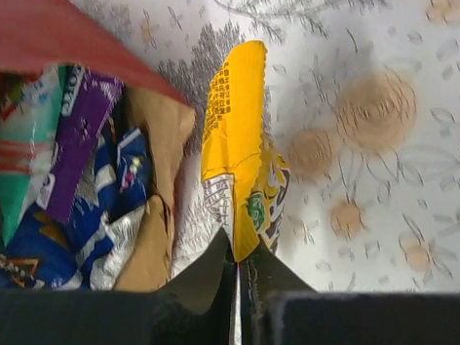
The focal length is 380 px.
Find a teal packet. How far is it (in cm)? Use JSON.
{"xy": [21, 143], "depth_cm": 25.0}
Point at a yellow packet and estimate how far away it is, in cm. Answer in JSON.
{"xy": [245, 174], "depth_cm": 10.8}
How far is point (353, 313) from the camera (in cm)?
3.3
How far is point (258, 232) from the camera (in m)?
0.117
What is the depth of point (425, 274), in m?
0.175
